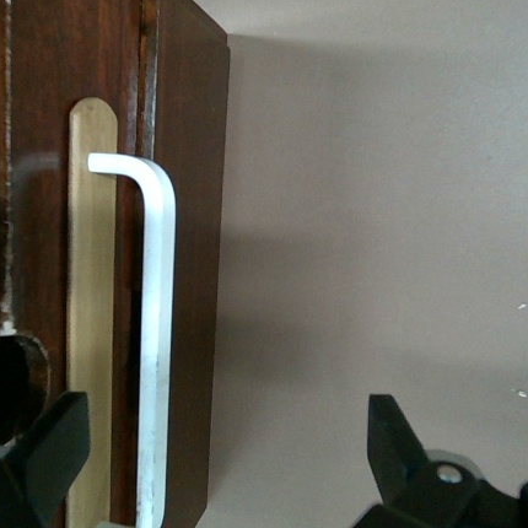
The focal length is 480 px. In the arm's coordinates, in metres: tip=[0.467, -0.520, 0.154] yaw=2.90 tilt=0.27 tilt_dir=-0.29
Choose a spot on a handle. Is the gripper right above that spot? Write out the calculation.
Handle: pixel (156, 307)
Going straight down, the gripper lands at: (308, 311)
Error right in the picture ≈ -0.030 m
Error up in the picture ≈ 0.036 m
Picture right, in the arm's axes = (cos(yaw), sin(yaw)) = (cos(2.90), sin(2.90)) = (-0.971, 0.239)
Picture up, in the arm's axes = (-sin(yaw), cos(yaw)) = (-0.239, -0.971)
Move = error right × picture right + error up × picture up = -0.030 × (-0.971, 0.239) + 0.036 × (-0.239, -0.971) = (0.021, -0.042) m
Goal = tip + move = (0.467, -0.520) + (0.021, -0.042) = (0.488, -0.562) m
Distance to move = √(0.021² + (-0.042)²) = 0.047 m
Lined up (within 0.02 m)? 0.047 ≥ 0.02, so no
